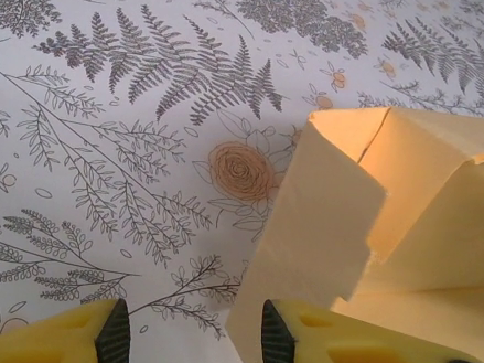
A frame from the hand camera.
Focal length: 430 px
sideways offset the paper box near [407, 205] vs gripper 7 centimetres right
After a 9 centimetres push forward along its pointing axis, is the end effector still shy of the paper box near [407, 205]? No
